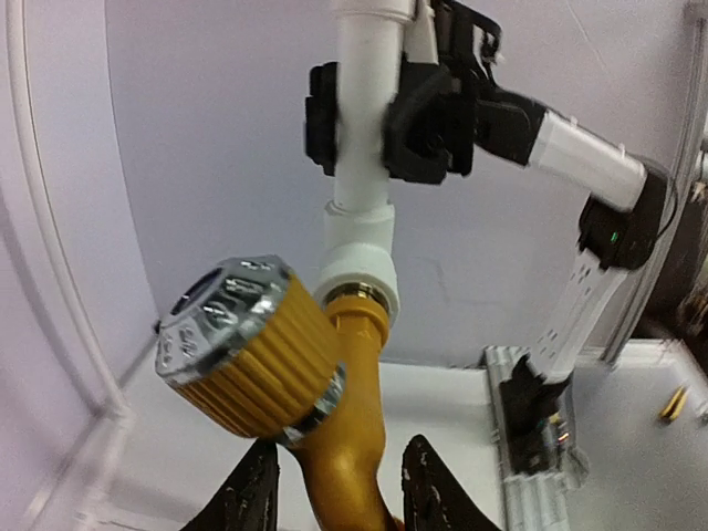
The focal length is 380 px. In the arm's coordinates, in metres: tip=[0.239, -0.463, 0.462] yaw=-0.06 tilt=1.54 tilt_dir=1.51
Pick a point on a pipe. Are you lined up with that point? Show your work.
Pipe: at (340, 456)
Going straight down, the gripper lands at: (345, 449)
Error right in the image ≈ -0.002 m
Error up in the image ≈ -0.005 m
Image right, in the arm's axes = (cos(yaw), sin(yaw)) = (cos(-0.06), sin(-0.06)) = (0.998, -0.060)
Image up, in the arm's axes = (-sin(yaw), cos(yaw)) = (0.060, 0.998)
Move = error right × image right + error up × image up = -0.002 × (0.998, -0.060) + (-0.005) × (0.060, 0.998) = (-0.002, -0.005) m
New position = tip + move = (0.239, -0.463) + (-0.002, -0.005) = (0.237, -0.468) m
Length of the move = √((-0.002)² + (-0.005)²) = 0.005 m
Lined up (within 0.02 m)? 0.005 < 0.02, so yes
